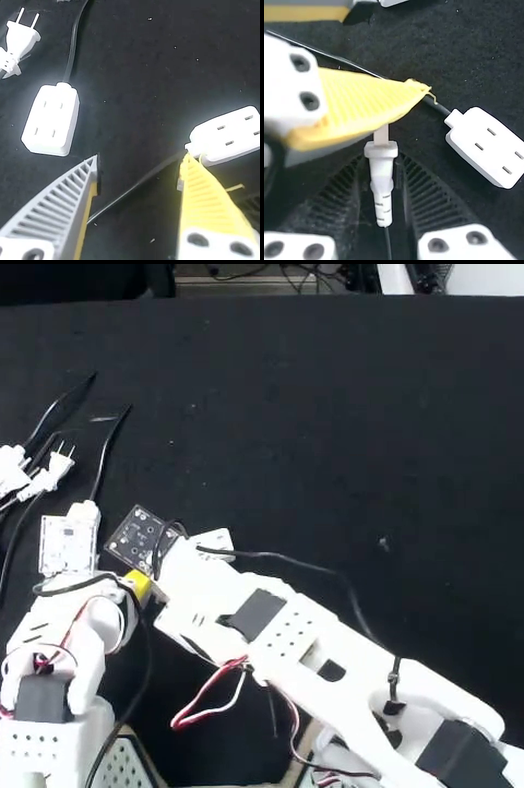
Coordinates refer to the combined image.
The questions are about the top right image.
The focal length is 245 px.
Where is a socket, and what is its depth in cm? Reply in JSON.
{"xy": [491, 146], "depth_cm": 15.2}
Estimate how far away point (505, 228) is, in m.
0.17
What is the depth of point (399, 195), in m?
0.16
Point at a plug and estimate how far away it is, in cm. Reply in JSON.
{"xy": [382, 178], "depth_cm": 11.8}
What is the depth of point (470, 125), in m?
0.15
